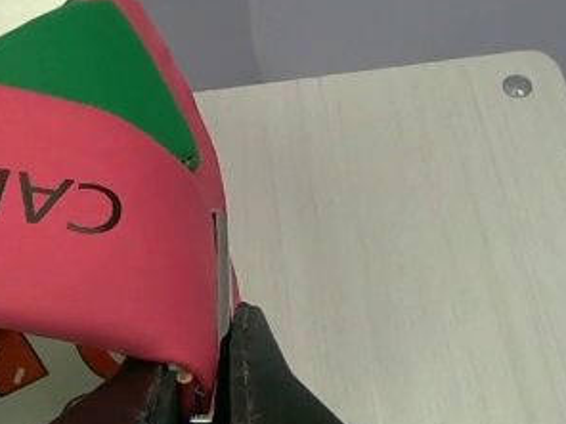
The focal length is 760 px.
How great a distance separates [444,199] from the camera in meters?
0.289

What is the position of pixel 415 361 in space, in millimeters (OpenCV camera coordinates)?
(44, 50, 253)

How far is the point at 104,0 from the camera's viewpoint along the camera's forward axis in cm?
14.3

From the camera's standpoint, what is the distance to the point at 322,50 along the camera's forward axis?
0.606m

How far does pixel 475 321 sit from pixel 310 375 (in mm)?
59

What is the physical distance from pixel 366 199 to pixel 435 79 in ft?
0.226

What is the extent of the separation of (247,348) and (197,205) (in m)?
0.026

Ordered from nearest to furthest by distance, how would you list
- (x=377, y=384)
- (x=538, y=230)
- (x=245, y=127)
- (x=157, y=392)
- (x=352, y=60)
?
(x=157, y=392) → (x=377, y=384) → (x=538, y=230) → (x=245, y=127) → (x=352, y=60)

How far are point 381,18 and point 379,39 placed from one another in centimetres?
2.0

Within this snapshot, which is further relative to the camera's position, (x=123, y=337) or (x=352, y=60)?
(x=352, y=60)

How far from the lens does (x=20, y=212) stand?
0.109 metres

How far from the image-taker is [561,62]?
0.433 metres

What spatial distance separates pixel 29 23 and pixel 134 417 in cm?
8.0

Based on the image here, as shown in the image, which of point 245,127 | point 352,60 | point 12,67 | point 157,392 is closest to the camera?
point 157,392

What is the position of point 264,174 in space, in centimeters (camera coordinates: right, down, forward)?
(-0.8, -1.5, 30.2)

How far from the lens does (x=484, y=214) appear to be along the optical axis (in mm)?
284

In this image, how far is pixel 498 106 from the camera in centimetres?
31.4

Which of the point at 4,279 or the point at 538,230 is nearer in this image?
the point at 4,279

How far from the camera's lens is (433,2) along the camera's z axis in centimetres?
47.7

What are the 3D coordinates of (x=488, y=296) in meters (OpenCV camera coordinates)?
(0.071, 0.030, 0.265)

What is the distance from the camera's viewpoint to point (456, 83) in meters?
0.322

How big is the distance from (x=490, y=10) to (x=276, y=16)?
0.728 feet
